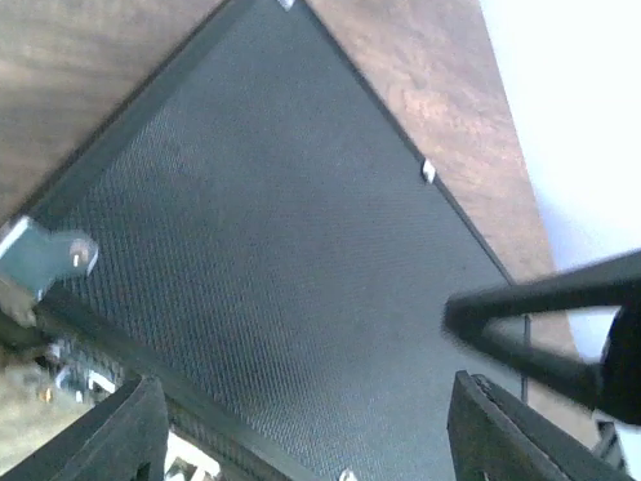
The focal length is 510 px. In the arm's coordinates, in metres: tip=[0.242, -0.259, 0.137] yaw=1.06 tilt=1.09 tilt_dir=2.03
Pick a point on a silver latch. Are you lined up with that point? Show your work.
Silver latch: at (30, 257)
Going straight down, the gripper lands at: (38, 417)
Error right in the image ≈ -0.032 m
Error up in the image ≈ 0.038 m
Image right, in the arm's axes = (cos(yaw), sin(yaw)) = (cos(1.06), sin(1.06)) = (0.489, 0.872)
Image up, in the arm's axes = (-sin(yaw), cos(yaw)) = (-0.872, 0.489)
Move = error right × image right + error up × image up = -0.032 × (0.489, 0.872) + 0.038 × (-0.872, 0.489) = (-0.049, -0.009) m
New position = tip + move = (0.242, -0.259) + (-0.049, -0.009) = (0.193, -0.268) m
Length of the move = √((-0.049)² + (-0.009)²) = 0.050 m
Lined up (within 0.02 m)? 0.050 ≥ 0.02, so no
